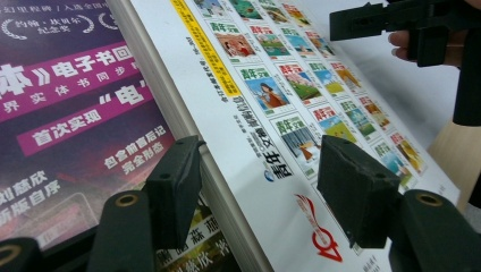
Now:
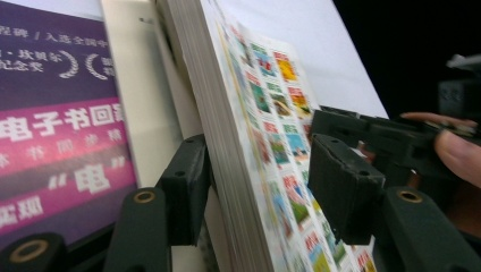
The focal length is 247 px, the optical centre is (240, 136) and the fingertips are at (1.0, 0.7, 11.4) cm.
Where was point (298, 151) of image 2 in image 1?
[303, 48]
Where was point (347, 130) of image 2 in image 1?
[365, 19]
